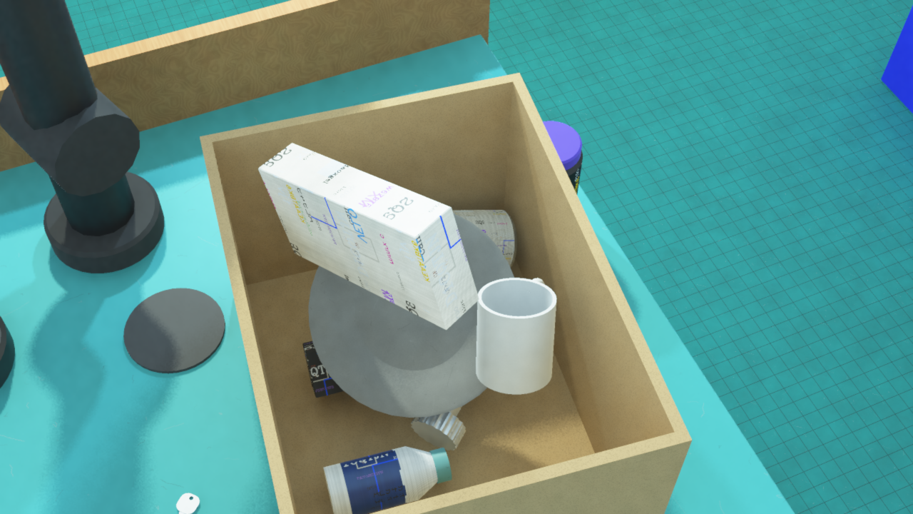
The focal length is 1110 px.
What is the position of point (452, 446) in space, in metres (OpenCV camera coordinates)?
(-0.004, 0.175, 1.027)

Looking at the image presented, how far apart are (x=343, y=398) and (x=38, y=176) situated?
45.9 cm

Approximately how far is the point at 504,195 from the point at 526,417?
0.240m

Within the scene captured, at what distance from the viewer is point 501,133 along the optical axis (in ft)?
3.573

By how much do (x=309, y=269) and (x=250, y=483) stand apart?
245 millimetres

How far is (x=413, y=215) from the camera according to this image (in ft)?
2.756

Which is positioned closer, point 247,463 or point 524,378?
point 524,378

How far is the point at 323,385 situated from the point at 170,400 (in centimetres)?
15.7

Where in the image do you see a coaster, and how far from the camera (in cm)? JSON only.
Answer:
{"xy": [174, 330], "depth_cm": 112.4}

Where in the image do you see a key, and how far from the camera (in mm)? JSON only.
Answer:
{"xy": [187, 504], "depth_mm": 1012}

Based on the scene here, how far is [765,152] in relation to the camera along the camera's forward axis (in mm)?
2295

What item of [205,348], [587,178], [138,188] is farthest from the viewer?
[587,178]

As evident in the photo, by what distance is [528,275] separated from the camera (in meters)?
1.146

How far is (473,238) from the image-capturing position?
101.5 cm

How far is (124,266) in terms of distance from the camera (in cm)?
116.8

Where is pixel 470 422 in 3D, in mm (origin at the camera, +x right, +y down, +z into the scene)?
(13, 159, 1065)

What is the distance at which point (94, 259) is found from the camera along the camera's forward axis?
3.761 ft

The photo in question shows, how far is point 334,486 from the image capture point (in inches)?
38.24
